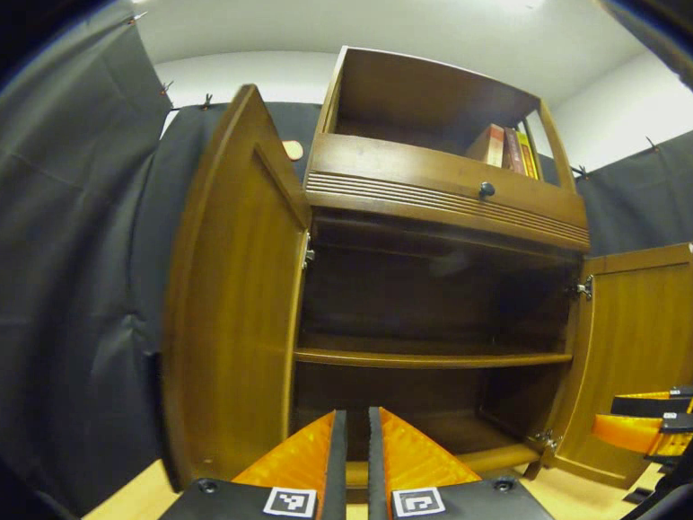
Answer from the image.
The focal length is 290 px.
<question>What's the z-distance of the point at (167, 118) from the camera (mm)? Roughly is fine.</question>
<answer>954 mm.</answer>
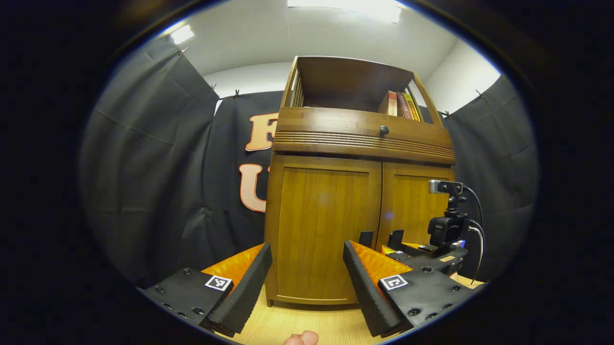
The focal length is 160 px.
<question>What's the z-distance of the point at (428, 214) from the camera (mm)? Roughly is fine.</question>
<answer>327 mm.</answer>
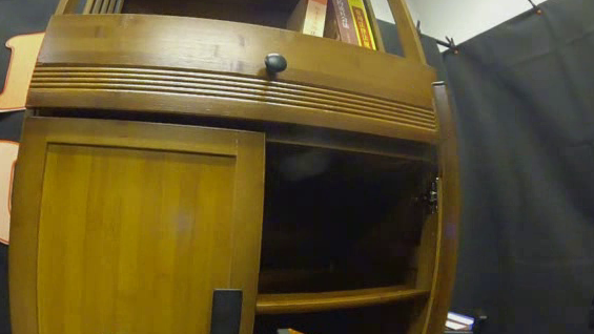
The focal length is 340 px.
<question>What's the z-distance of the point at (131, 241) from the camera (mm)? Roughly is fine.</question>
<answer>307 mm.</answer>
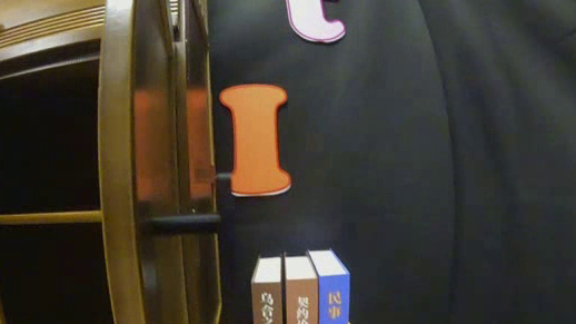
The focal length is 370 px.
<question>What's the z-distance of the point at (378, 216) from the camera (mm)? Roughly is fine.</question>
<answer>917 mm.</answer>
